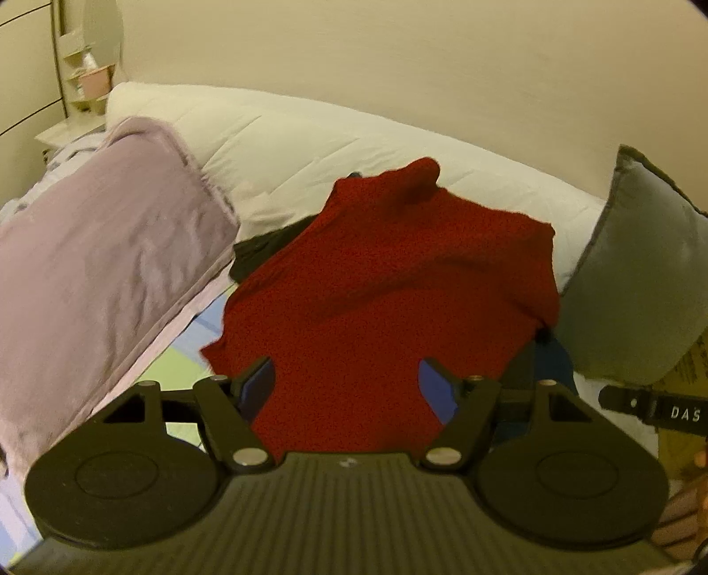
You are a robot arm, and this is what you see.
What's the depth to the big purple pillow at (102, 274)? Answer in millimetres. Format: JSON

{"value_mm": 443}

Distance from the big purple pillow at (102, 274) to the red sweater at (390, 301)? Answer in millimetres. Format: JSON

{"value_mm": 467}

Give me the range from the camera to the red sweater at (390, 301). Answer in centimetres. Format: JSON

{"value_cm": 37.0}

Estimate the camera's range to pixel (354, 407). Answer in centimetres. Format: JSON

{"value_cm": 36.8}

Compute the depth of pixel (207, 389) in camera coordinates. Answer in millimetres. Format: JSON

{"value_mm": 90}

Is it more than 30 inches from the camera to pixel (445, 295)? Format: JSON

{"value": false}

